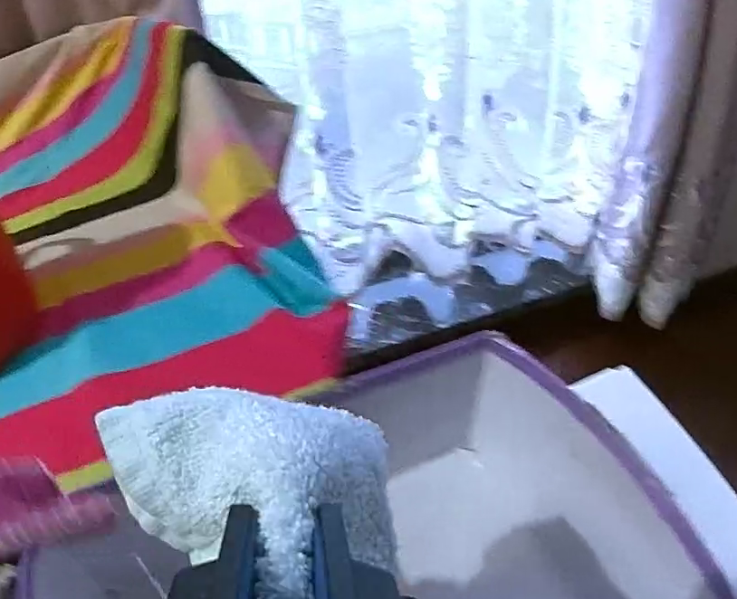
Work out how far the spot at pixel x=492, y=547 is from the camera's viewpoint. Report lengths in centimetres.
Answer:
approx. 33.9 centimetres
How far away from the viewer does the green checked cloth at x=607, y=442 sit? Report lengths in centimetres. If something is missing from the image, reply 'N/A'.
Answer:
N/A
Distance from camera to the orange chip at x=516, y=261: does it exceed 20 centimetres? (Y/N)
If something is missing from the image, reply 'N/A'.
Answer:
N/A
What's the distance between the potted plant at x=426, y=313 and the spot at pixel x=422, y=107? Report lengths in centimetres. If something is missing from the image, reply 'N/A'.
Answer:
N/A
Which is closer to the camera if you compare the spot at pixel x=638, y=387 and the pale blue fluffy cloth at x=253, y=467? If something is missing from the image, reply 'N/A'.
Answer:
the pale blue fluffy cloth at x=253, y=467
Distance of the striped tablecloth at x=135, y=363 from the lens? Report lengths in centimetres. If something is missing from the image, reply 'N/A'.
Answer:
approx. 33.7 centimetres
